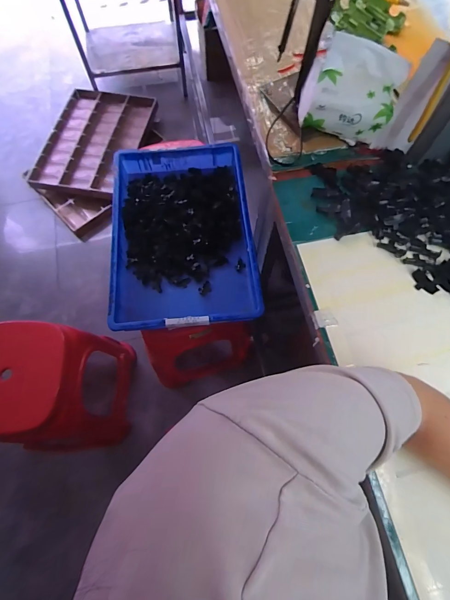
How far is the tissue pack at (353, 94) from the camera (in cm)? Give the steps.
Opposite edges: (371, 41), (334, 135)
Real span ≈ 16.1 cm
Apparent span = sqrt((371 - 334)^2 + (135 - 41)^2) = 101 px
Focal length ≈ 310 px
Distance = focal length * real span / apparent span = 310 * 16.1 / 101 = 49.4 cm
